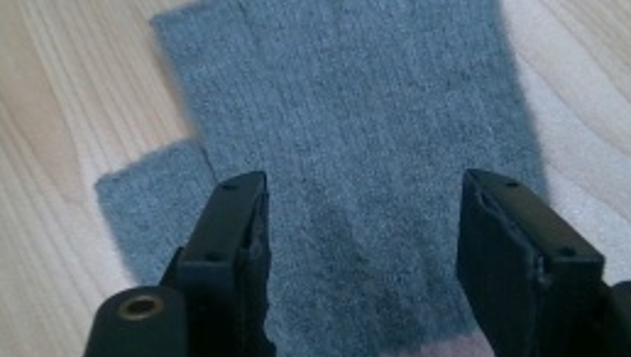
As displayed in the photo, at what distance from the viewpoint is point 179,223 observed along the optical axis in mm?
127

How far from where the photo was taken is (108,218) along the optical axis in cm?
13.7

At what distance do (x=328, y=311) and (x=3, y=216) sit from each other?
91 mm

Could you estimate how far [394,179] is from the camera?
0.133 metres

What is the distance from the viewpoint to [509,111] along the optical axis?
0.137m

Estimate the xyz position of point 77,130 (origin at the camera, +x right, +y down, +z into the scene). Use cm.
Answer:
(-6.6, -1.3, 14.7)

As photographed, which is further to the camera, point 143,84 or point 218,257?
point 143,84

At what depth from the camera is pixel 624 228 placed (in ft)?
0.421

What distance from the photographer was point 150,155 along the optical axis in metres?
0.139

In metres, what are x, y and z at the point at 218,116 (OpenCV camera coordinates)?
(-0.025, -0.016, 0.138)

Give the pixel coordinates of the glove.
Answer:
(365, 67)

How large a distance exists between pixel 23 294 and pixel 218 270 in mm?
95

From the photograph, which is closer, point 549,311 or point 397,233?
point 549,311

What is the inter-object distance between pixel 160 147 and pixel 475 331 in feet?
0.305

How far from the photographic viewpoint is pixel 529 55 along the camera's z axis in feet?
0.464

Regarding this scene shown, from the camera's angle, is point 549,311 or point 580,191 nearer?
point 549,311

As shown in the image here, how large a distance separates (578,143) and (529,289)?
0.078 m

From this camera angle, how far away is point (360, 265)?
0.422 ft
